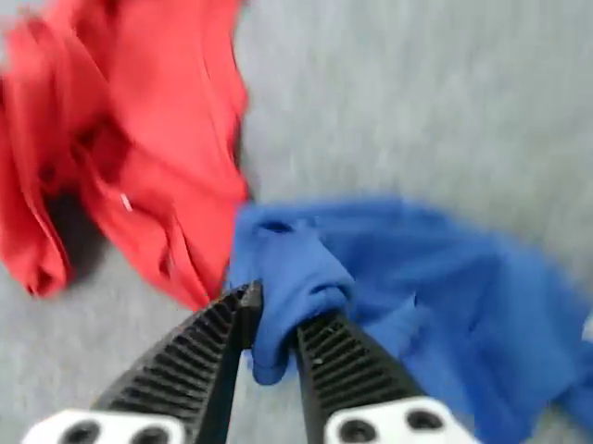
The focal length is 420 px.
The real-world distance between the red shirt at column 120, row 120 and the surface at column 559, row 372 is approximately 27.9 centimeters.
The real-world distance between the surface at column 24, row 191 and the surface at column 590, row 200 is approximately 32.0 centimeters.
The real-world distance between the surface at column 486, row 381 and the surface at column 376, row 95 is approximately 17.2 centimeters.
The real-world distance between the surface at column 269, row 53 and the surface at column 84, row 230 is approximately 16.2 centimeters.
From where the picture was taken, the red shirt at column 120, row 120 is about 26.7 centimeters away.
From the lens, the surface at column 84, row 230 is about 26.4 centimeters away.
